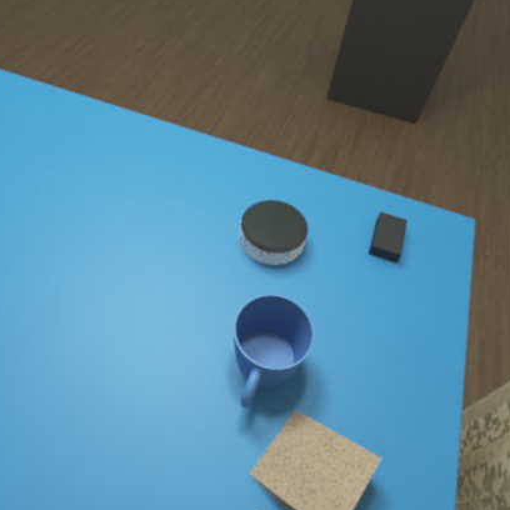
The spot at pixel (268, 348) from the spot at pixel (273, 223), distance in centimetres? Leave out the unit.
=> 15.4
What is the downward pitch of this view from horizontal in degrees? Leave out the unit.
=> 55
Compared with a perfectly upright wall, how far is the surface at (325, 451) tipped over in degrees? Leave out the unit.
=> 60
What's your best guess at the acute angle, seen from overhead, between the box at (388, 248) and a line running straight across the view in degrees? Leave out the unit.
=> 70
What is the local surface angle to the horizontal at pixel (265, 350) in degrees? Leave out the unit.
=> 0
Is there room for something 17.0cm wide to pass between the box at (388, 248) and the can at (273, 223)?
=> no
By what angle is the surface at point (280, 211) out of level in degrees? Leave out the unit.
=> 0
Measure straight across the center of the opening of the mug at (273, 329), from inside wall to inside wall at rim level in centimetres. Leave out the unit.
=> 7.4
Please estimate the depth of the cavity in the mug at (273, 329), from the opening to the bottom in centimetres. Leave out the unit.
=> 6.6
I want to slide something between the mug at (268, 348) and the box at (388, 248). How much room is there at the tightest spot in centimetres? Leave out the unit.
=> 16.3
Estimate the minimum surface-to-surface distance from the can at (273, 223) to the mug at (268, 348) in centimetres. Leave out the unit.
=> 8.2
